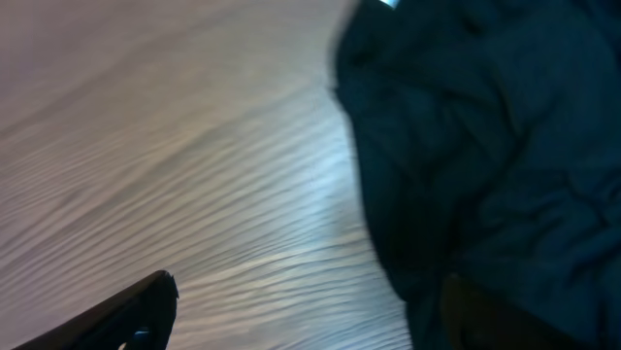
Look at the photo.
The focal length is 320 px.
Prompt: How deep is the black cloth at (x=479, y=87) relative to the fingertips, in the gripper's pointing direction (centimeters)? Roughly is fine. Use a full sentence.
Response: The forward distance from the fingertips along the gripper's axis to the black cloth at (x=479, y=87) is 13 cm.

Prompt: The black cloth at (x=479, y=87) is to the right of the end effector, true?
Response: Yes.

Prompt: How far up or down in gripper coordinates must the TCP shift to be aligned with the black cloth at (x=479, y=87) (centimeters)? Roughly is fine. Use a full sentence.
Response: The gripper's vertical error to the black cloth at (x=479, y=87), expressed in its own frame, is 4 cm up.

